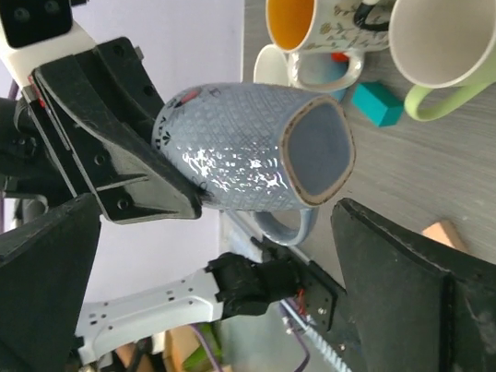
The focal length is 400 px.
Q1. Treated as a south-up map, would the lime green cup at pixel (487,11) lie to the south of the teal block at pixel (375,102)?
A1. yes

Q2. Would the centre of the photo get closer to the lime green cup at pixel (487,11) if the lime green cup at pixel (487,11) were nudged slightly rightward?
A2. no

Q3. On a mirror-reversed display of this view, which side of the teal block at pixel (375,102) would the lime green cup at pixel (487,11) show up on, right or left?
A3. left

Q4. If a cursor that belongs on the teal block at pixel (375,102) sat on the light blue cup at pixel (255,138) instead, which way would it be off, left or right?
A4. left

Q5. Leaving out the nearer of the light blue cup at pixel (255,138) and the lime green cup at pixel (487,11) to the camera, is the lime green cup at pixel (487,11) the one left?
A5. yes

